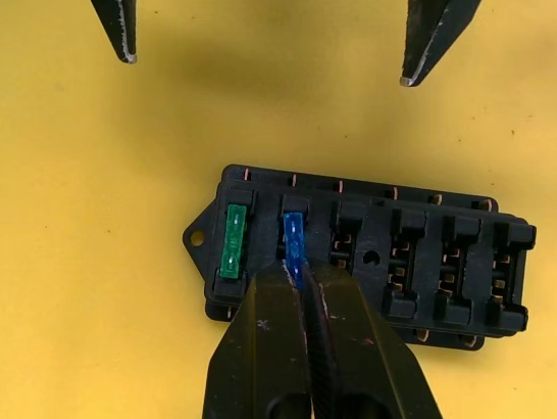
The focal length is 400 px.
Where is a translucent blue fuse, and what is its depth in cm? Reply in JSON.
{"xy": [293, 243], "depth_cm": 10.5}
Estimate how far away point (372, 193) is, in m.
0.129
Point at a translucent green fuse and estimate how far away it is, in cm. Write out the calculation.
Pixel: (231, 241)
Edges: (228, 278), (238, 204)
Size in pixels = sqrt((238 - 228)^2 + (278 - 204)^2) = 75 px
Physical size ≈ 2.0 cm
Distance = focal length * physical size / size in pixels = 400 * 2.0 / 75 = 10.7 cm
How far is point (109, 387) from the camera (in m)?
0.132
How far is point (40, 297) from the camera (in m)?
0.131
